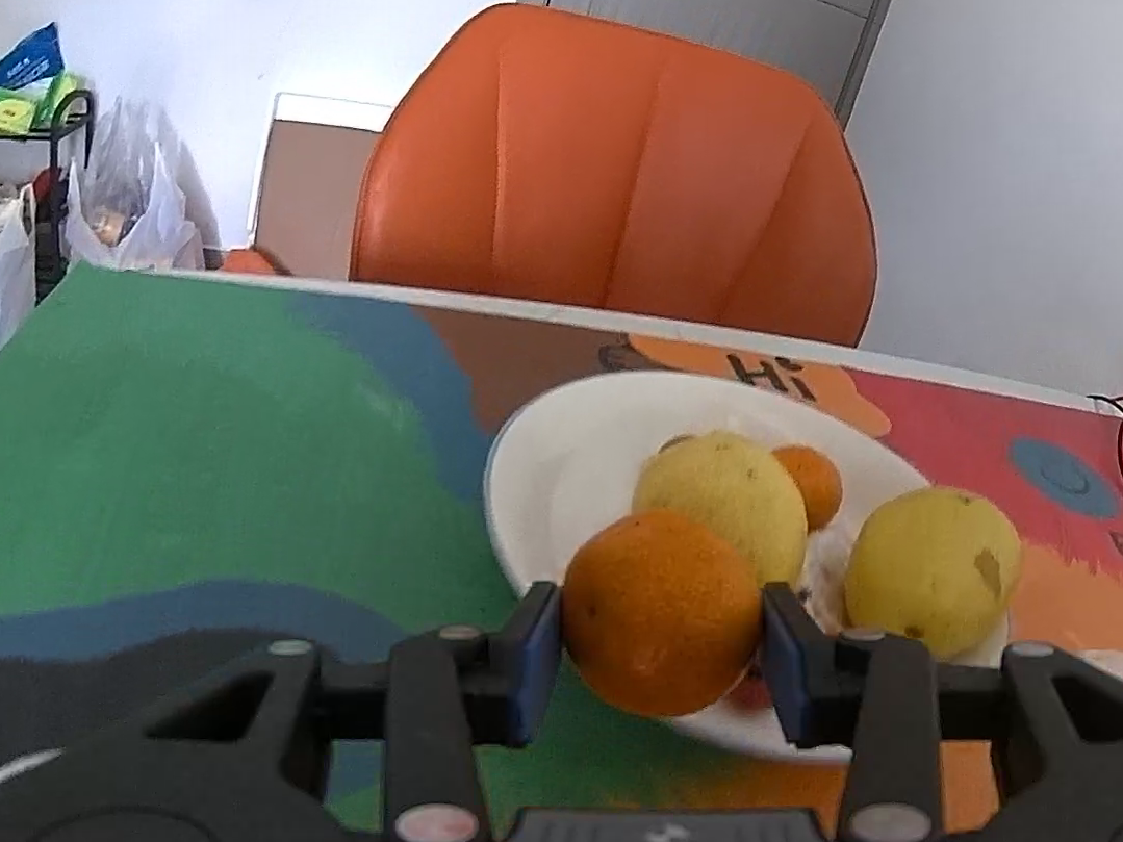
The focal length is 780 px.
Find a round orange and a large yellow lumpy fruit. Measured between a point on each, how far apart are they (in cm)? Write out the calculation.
Round orange: pixel (659, 597), depth ≈ 12.9 cm
Large yellow lumpy fruit: pixel (936, 556), depth ≈ 24.0 cm
Offset in the image plane ≈ 9.1 cm
Depth offset = 24.0 − 12.9 = 11.1 cm
Distance = √(offset in the image plane² + depth offset²) = √(9.1² + 11.1²) = 14.4 cm
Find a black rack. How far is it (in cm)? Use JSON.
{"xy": [75, 113], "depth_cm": 126.2}
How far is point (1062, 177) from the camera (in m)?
1.168
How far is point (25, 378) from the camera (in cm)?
26.3
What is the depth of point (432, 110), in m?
0.583
